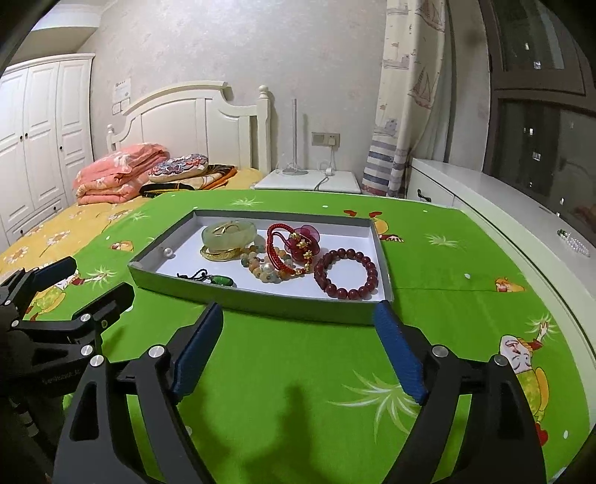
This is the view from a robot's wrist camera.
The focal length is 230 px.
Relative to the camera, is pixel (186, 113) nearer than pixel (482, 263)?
No

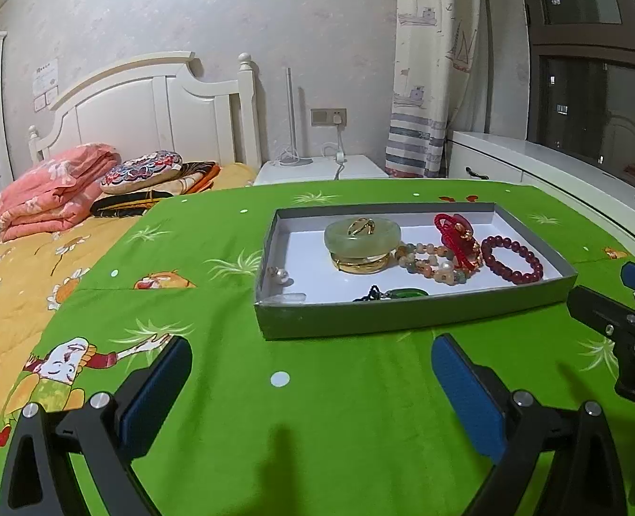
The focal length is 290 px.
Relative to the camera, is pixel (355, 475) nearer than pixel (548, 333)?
Yes

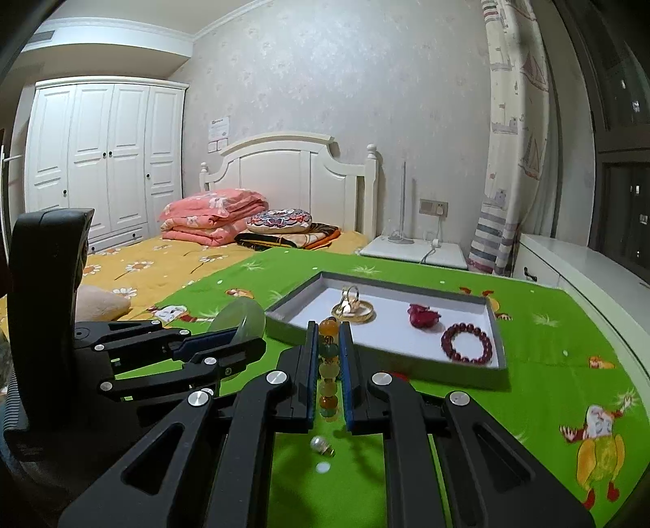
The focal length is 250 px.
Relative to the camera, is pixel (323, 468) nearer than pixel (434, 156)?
Yes

